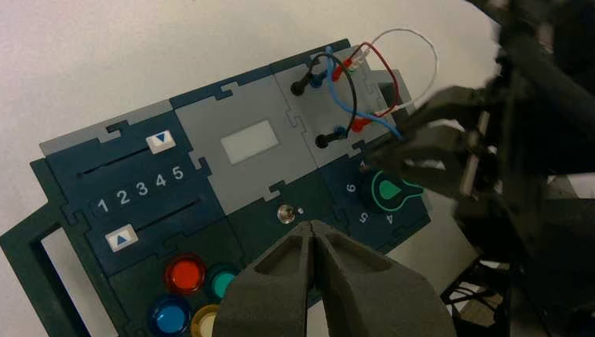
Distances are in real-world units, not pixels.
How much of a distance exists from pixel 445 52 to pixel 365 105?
0.28 meters

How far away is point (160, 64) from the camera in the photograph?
370 millimetres

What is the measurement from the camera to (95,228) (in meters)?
0.25

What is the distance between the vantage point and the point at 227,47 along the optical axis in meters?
0.40

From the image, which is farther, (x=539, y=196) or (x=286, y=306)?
(x=539, y=196)

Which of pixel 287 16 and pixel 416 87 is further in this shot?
pixel 416 87

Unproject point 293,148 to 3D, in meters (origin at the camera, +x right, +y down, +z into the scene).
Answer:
(-0.004, -0.018, 0.324)

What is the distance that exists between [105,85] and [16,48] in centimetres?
8.2

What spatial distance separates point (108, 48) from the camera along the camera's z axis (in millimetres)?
352

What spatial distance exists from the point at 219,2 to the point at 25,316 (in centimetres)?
38.1

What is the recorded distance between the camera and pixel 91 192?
25.1 cm

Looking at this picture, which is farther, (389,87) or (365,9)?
(365,9)

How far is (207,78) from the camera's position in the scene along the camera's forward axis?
1.277ft

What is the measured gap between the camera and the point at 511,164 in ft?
0.59

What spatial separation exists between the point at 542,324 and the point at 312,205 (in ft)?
1.11

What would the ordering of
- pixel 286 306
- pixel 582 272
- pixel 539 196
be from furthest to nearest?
pixel 582 272 → pixel 539 196 → pixel 286 306

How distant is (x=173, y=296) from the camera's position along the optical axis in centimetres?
26.2

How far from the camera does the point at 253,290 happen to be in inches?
3.12

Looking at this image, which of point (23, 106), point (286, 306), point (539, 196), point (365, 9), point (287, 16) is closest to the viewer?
point (286, 306)

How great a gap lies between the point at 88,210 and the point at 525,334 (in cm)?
48.3

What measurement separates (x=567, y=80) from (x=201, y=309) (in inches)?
10.90

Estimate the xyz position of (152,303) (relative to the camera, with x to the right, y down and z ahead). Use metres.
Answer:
(-0.112, 0.104, 0.256)

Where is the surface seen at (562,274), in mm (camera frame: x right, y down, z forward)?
(277, 111, 357)
